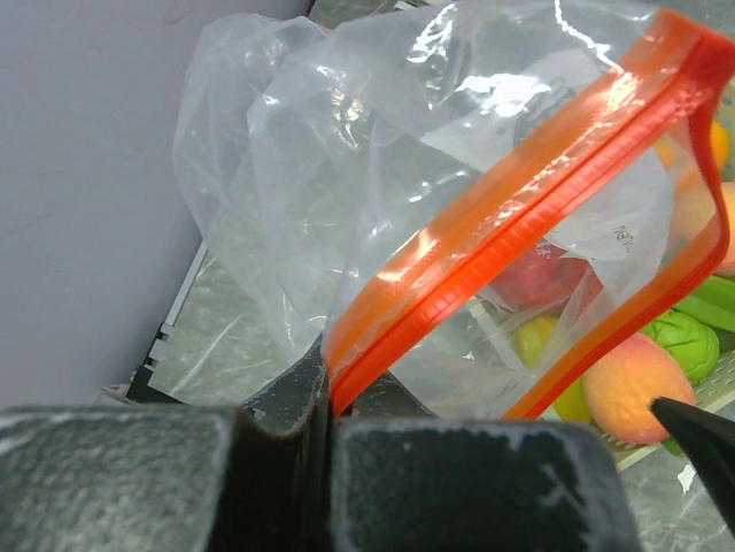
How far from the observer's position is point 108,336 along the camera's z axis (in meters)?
0.44

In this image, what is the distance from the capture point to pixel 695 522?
37.2cm

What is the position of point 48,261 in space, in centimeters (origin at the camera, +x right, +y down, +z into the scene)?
(-25.1, -1.4, 35.1)

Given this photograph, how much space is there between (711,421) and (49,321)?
1.505ft

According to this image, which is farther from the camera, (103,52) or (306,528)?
(103,52)

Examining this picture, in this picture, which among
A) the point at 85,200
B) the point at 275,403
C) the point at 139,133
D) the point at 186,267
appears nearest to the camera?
the point at 275,403

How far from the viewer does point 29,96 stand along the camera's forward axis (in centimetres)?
29.7

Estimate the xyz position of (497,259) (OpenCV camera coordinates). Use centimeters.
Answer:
(1.7, -0.3, 5.8)

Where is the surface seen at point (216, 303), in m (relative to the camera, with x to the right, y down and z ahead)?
(-0.159, 0.026, 0.476)

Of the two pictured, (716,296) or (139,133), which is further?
(139,133)

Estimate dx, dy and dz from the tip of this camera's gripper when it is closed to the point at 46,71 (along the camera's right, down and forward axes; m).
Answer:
(-0.218, -0.159, 0.152)

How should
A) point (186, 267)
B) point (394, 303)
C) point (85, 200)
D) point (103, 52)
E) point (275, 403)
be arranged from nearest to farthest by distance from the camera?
1. point (394, 303)
2. point (275, 403)
3. point (103, 52)
4. point (85, 200)
5. point (186, 267)

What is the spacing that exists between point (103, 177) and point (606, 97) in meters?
0.41

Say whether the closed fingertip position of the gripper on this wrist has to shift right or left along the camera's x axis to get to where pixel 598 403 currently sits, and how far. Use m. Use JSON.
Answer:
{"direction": "right", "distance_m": 0.164}

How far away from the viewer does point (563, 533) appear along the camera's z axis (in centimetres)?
2.9

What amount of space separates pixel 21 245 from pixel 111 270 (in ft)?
0.30

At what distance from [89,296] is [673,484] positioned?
0.54m

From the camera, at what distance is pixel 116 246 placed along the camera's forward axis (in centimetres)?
41.1

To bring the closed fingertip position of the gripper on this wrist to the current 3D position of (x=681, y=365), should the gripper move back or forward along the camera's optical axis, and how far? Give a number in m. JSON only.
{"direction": "forward", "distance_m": 0.191}

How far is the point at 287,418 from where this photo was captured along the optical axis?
75mm

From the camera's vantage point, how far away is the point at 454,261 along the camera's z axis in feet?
0.19

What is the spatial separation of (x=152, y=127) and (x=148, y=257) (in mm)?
129

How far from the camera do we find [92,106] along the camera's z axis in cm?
34.1

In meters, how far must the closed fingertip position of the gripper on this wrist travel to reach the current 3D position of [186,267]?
0.42

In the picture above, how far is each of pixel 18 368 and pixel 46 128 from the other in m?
0.19

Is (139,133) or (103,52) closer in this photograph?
(103,52)

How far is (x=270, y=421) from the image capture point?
0.238 ft
